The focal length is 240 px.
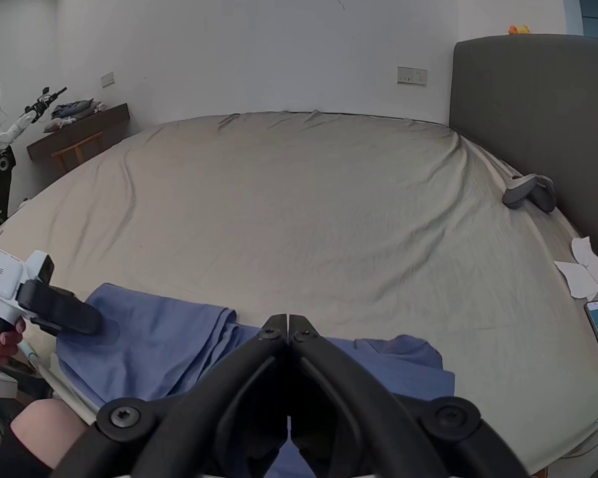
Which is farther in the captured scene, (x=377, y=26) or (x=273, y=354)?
(x=377, y=26)

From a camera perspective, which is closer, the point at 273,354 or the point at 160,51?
the point at 273,354

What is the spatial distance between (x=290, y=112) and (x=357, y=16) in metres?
0.685

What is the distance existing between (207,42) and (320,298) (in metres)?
1.546

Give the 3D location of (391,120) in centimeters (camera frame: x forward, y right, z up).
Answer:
(108.1, 49.2, 60.7)

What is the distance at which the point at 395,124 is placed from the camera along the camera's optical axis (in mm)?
1015

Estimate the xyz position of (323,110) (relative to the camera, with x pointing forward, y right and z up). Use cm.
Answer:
(123.3, 14.6, 73.6)

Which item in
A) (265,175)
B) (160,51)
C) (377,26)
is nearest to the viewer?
(265,175)

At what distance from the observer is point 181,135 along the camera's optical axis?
101.9cm

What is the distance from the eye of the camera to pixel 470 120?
84.0cm

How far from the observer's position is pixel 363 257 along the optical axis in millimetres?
344

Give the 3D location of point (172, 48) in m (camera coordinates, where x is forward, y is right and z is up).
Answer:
(1.036, -0.808, 1.205)

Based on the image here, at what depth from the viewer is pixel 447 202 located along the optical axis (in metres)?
0.448

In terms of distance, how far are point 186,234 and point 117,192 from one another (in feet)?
1.269

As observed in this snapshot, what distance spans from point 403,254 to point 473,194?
326 millimetres

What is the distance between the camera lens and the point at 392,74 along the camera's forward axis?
1030 mm

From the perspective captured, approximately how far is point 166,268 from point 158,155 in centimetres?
69.5

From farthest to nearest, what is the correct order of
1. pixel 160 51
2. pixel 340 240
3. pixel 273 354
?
1. pixel 160 51
2. pixel 340 240
3. pixel 273 354

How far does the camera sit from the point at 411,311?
0.266 meters

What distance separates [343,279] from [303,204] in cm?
20.0

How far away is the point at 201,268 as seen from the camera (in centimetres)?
33.6

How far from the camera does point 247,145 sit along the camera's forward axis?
0.796 metres

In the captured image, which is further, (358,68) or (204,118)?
(204,118)
